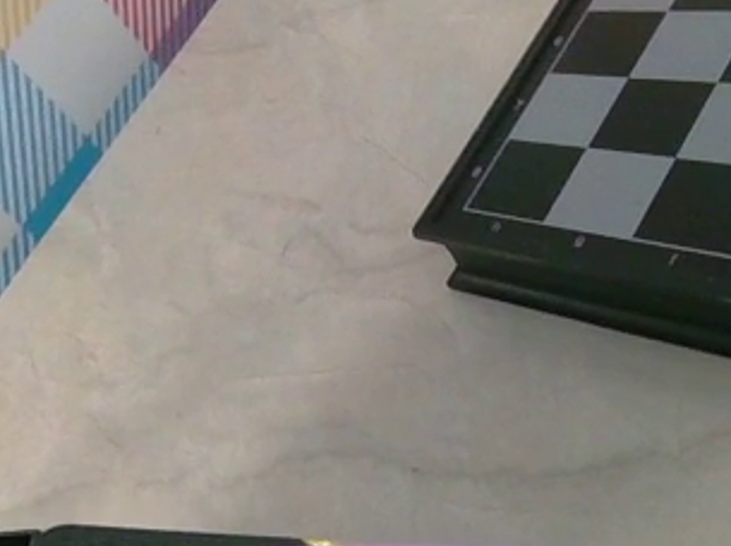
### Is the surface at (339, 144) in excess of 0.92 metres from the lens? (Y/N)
N

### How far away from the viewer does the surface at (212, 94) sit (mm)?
Depth: 663 millimetres.

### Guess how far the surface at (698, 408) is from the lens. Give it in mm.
Depth: 355 millimetres.

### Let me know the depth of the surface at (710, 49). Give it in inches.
It's roughly 16.0 inches from the lens.

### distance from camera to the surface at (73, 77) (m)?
0.727 metres or so.

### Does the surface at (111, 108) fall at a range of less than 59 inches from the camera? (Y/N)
Y

